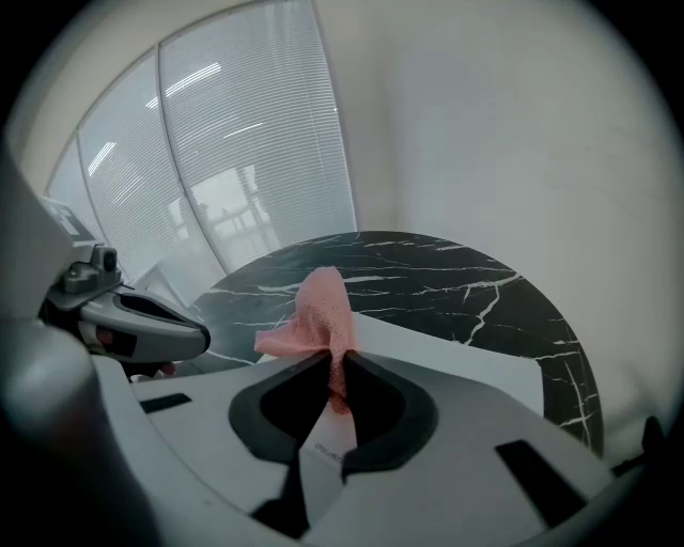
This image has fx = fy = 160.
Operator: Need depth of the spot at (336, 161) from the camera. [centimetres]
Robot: That's 92.9 cm.
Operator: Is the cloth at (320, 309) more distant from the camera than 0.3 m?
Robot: no
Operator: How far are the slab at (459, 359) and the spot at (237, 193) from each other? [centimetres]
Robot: Around 124.3 cm, point to point.
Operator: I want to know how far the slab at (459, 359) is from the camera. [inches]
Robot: Roughly 4.0 in.
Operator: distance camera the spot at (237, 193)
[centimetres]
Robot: That's 89.6 cm.
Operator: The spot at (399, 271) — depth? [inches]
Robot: It's 11.9 in away.
